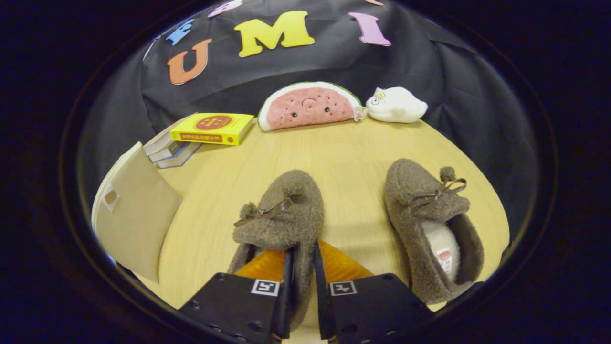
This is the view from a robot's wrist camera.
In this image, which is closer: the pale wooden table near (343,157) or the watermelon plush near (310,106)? the pale wooden table
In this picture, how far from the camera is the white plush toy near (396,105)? 33.6cm
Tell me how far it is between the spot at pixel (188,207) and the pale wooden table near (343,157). 32.8cm
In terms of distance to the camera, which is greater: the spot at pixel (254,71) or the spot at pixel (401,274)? the spot at pixel (254,71)
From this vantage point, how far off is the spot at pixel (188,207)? 22.2cm
